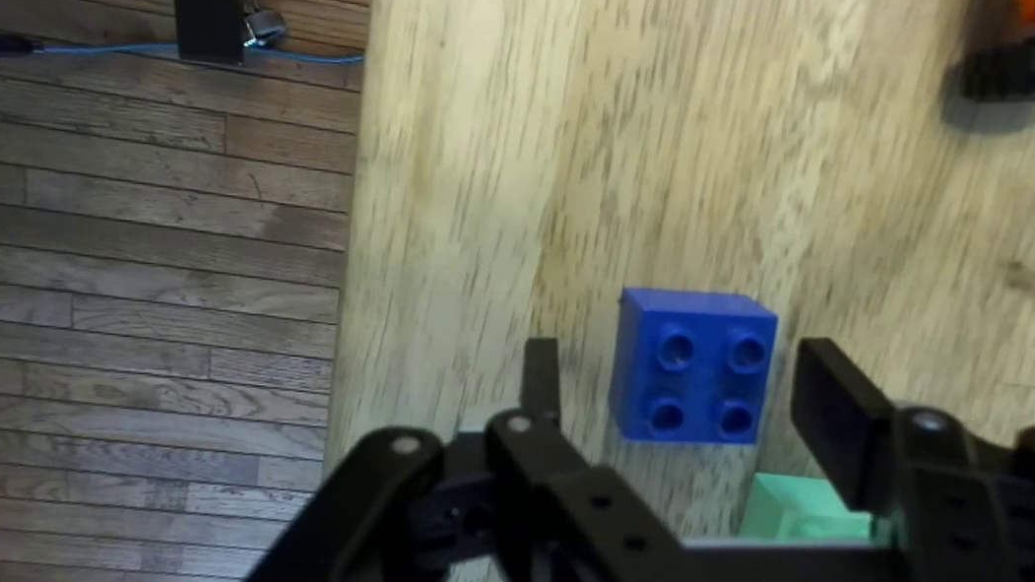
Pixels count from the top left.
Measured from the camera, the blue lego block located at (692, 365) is 16cm away.
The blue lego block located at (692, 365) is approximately 3cm in width.
